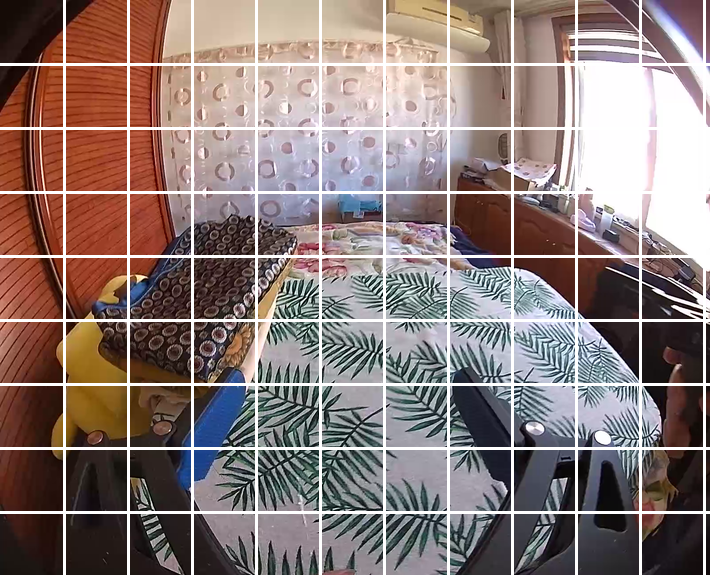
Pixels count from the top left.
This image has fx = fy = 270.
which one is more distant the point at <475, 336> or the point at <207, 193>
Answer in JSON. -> {"result": "point at <207, 193>"}
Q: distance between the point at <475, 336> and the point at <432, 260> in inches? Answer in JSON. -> {"result_in": 32.7}
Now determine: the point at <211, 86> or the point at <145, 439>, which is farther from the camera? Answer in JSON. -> {"result": "point at <211, 86>"}
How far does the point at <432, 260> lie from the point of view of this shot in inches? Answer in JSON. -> {"result_in": 43.7}
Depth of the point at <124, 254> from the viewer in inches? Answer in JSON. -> {"result_in": 26.2}
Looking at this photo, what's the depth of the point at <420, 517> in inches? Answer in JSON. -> {"result_in": 6.1}
